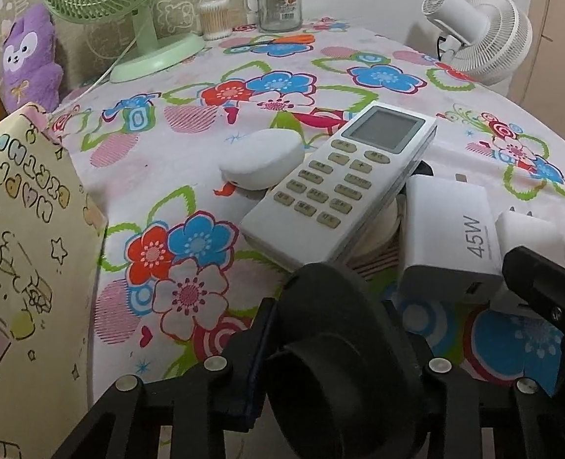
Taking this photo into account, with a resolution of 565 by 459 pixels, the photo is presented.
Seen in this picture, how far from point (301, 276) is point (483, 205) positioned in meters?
0.097

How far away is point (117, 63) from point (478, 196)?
1.750ft

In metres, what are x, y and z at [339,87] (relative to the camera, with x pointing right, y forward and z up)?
(0.052, 0.266, 0.137)

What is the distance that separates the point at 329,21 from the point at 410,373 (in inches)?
23.80

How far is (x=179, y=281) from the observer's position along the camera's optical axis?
0.482 feet

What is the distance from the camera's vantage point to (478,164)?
0.170m

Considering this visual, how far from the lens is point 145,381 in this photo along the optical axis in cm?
11.4

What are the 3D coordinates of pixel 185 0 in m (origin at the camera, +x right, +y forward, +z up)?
(-0.208, 0.443, 0.440)

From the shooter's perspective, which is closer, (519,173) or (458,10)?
(519,173)

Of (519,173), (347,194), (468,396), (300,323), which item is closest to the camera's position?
(468,396)

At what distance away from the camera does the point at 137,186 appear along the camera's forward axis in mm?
201

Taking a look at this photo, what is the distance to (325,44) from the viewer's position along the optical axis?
0.373 meters

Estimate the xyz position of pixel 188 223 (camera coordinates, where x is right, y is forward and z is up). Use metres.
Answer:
(-0.055, 0.172, 0.004)

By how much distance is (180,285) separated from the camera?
0.477ft

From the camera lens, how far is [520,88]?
830mm

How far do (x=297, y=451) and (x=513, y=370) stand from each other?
9.8 cm

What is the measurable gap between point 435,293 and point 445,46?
0.708 metres

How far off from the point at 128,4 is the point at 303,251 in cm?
41.5

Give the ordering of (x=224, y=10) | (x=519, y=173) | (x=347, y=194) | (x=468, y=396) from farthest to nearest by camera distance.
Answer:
(x=224, y=10) → (x=519, y=173) → (x=347, y=194) → (x=468, y=396)

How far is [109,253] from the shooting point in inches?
6.48

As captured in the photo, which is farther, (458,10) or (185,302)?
(458,10)

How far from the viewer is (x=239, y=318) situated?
0.131 meters

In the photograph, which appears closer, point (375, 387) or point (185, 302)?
point (375, 387)
